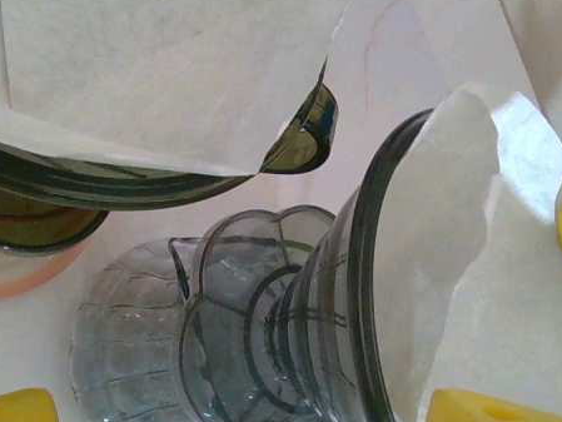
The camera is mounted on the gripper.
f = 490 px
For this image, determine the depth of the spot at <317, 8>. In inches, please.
about 4.2 inches
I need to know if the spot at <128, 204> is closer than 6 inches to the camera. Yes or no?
yes
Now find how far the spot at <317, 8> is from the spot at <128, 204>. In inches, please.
about 2.4 inches
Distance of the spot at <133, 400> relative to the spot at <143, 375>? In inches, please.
about 0.5 inches
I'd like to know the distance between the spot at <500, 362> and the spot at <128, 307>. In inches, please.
about 5.3 inches
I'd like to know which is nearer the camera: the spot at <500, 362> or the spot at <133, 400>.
the spot at <500, 362>
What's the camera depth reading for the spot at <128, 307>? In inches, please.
about 7.5 inches
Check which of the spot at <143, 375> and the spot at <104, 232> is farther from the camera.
the spot at <104, 232>
